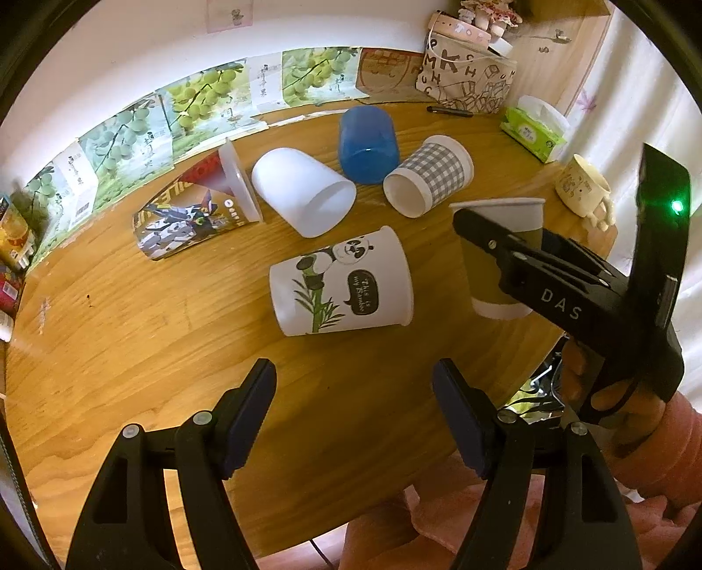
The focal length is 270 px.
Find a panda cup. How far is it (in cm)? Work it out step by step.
Position in the image: (340, 283)
Edges: (273, 307), (410, 271)
Span in pixels = sqrt((410 - 273)^2 + (307 - 271)^2) = 142 px
Real span ≈ 8.6 cm
Depth = focal length * real span / span in pixels = 270 * 8.6 / 142 = 16.4 cm
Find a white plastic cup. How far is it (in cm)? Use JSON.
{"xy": [303, 193], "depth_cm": 20.5}
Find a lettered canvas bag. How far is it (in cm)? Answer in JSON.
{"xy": [465, 77], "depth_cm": 36.5}
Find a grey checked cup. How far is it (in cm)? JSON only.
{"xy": [432, 176], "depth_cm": 23.0}
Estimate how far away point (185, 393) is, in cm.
17.0
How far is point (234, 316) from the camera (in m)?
0.204
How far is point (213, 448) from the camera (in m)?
0.063
